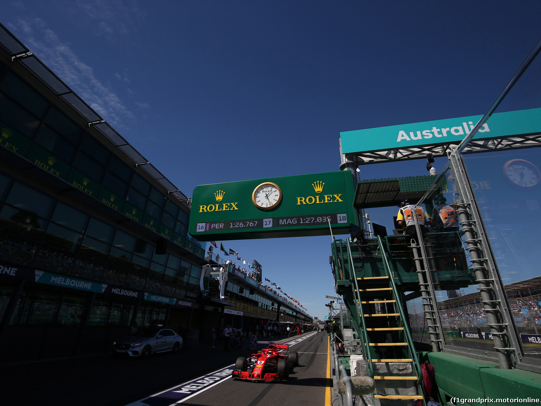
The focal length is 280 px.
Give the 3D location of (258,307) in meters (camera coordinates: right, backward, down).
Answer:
(-2.15, -48.23, 17.76)

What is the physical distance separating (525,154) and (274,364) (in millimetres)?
10082

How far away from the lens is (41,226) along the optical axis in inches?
516

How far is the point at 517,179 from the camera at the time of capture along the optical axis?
313 centimetres

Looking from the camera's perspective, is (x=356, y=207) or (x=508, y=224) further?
(x=356, y=207)

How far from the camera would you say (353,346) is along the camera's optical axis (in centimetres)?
1026

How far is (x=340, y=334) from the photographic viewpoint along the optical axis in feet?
73.1

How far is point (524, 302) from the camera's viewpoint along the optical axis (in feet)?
10.1

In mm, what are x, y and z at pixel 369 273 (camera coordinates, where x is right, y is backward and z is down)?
(2630, -7636, 1883)

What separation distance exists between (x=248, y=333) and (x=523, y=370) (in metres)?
40.4

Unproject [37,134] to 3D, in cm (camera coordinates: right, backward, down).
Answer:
(-1069, -1257, -314)

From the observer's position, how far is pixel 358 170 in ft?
41.8

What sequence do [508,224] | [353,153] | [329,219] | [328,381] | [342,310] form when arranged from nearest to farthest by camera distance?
[508,224] < [329,219] < [328,381] < [353,153] < [342,310]

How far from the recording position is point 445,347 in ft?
15.2

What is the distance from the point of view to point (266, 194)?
9.67m

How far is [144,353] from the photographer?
44.3 ft

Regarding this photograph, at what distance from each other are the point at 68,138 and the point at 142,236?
8367mm

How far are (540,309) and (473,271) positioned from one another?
865mm

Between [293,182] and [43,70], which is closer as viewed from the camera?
[293,182]

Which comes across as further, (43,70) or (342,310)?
(342,310)

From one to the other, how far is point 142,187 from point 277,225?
48.4 ft

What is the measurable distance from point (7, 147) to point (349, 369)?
1486 centimetres

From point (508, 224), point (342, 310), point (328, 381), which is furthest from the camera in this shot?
point (342, 310)
